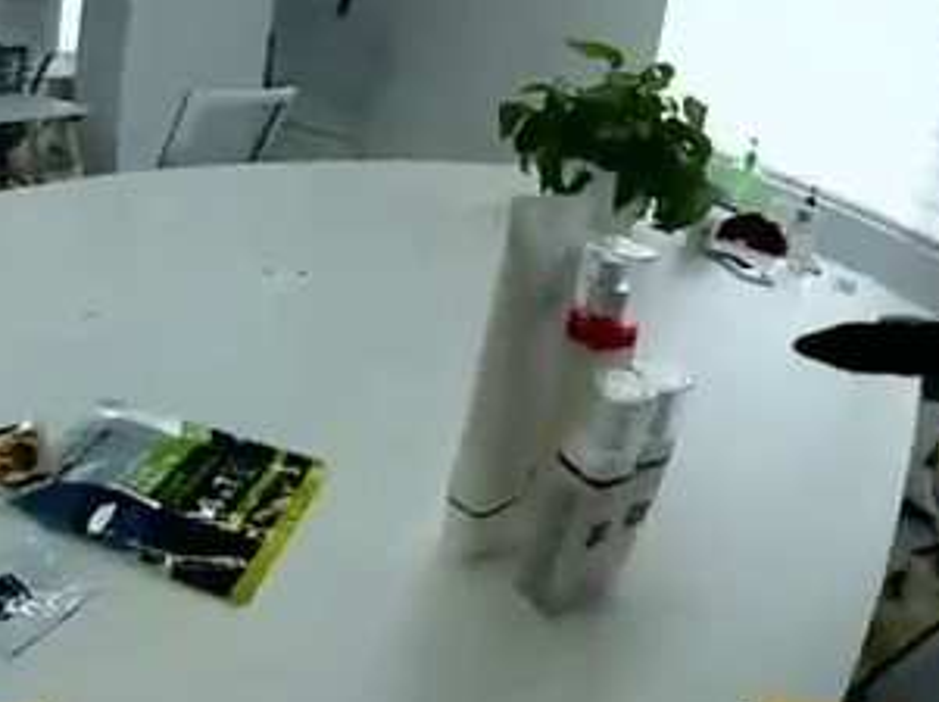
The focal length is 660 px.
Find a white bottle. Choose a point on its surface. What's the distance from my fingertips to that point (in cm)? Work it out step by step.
Where the fingertips would meet: pixel (389, 674), depth ≈ 12.4 cm
White bottle: pixel (569, 563), depth ≈ 29.8 cm
Forward = object depth - fingertip depth = 29.8 - 12.4 = 17.4 cm
Right of the fingertips ≈ 8.1 cm
Down from the fingertips ≈ 1.7 cm
Distance = √(forward² + right² + down²) = √(17.4² + 8.1² + 1.7²) = 19.3 cm
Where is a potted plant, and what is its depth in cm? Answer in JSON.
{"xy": [619, 138], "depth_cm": 90.4}
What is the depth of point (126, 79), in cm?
236.6
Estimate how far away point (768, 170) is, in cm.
207.1
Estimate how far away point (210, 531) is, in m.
0.330
